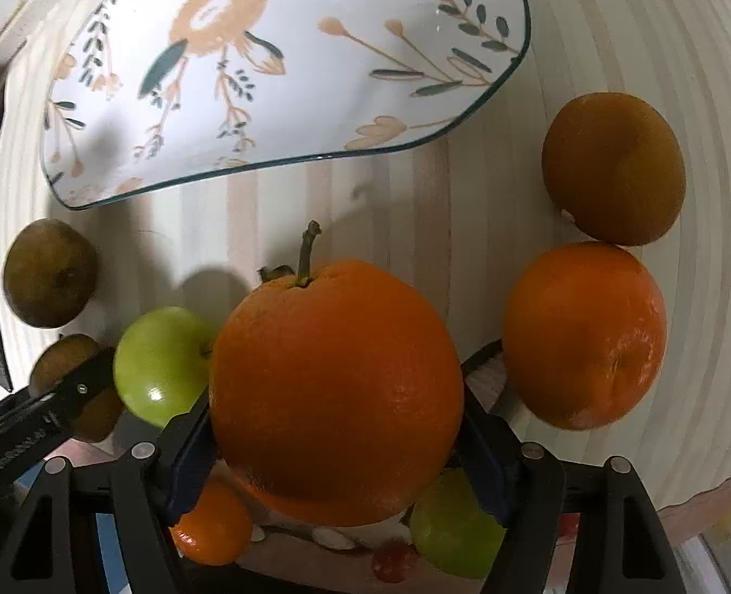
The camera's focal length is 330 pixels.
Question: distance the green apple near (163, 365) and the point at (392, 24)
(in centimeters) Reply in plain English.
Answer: The estimated distance from the point at (392, 24) to the green apple near (163, 365) is 16.3 cm.

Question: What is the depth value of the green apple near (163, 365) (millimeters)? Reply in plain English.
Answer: The green apple near (163, 365) has a depth from the camera of 108 mm.

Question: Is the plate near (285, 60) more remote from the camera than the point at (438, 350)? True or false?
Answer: True

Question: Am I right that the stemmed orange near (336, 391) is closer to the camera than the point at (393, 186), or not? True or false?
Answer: True

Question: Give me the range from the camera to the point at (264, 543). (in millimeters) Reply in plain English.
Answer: Looking through the camera, the point at (264, 543) is about 172 mm away.

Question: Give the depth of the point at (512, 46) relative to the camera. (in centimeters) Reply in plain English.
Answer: The z-distance from the camera to the point at (512, 46) is 8.4 cm.

